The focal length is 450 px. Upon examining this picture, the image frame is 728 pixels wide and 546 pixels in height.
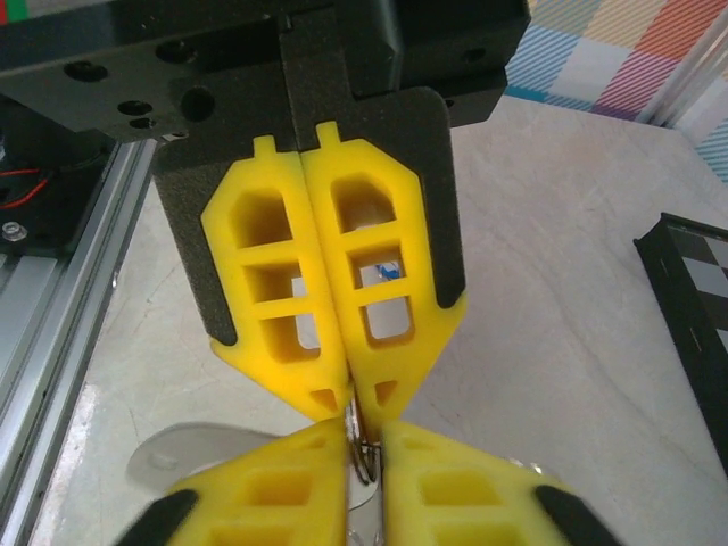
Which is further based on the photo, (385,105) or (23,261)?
(23,261)

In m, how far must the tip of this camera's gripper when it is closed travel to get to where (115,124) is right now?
0.087

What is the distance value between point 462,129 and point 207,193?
50.7cm

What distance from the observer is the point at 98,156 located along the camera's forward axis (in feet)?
1.148

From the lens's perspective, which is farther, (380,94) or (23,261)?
(23,261)

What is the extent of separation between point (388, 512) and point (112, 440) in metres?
0.236

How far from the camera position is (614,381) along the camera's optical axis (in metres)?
0.349

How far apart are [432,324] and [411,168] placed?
30 mm

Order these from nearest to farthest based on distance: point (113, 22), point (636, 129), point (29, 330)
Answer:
point (113, 22) → point (29, 330) → point (636, 129)

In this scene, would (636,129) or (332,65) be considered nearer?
(332,65)

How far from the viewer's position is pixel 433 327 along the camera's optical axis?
0.086 m

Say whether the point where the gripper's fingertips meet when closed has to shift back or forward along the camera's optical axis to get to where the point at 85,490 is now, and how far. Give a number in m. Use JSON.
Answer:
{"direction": "forward", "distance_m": 0.133}

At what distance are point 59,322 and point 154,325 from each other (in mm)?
56

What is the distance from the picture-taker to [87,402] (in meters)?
0.252

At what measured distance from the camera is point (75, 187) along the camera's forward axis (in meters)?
0.332

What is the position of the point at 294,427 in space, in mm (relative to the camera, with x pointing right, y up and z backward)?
(-39, -92, -270)

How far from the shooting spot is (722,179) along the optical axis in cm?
62.3

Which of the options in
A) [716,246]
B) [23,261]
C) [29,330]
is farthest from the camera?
[716,246]

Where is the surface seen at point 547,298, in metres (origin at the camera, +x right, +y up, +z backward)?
(0.165, -0.021, -0.389)

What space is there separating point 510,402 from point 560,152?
0.369 m

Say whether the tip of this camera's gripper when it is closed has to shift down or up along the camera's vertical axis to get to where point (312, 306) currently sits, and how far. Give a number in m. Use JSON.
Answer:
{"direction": "up", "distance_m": 0.029}

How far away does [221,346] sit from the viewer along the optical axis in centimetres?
8.7

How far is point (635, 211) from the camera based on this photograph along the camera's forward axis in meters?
0.512

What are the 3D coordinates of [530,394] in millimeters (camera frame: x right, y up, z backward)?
(125, -87, -324)

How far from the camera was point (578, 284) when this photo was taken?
41.0cm

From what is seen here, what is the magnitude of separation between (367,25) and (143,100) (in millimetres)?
48

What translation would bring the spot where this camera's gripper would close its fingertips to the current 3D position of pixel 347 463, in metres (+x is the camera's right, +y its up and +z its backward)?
(-0.003, 0.004, 0.019)
